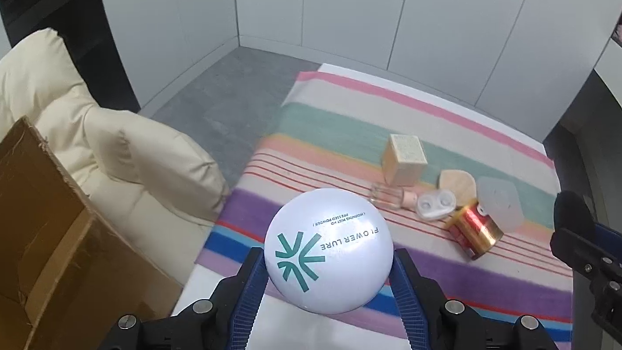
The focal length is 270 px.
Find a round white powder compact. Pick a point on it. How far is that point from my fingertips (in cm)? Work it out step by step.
Where the fingertips would meet: pixel (326, 256), depth ≈ 13.1 cm
Round white powder compact: pixel (328, 250), depth ≈ 11.2 cm
Ahead = object depth - fingertip depth = 11.2 - 13.1 = -1.9 cm
Right of the fingertips ≈ 0.1 cm
Down from the fingertips ≈ -0.7 cm
Straight-line distance = √(ahead² + right² + down²) = √((-1.9)² + 0.1² + (-0.7)²) = 2.0 cm
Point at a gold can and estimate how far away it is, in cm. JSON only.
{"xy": [475, 232], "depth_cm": 28.7}
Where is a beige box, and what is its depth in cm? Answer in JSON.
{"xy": [404, 157], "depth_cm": 33.1}
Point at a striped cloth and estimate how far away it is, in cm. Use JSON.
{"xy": [328, 118], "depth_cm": 43.5}
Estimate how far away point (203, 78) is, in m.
1.228
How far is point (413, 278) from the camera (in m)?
0.092
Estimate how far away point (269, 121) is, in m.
1.073
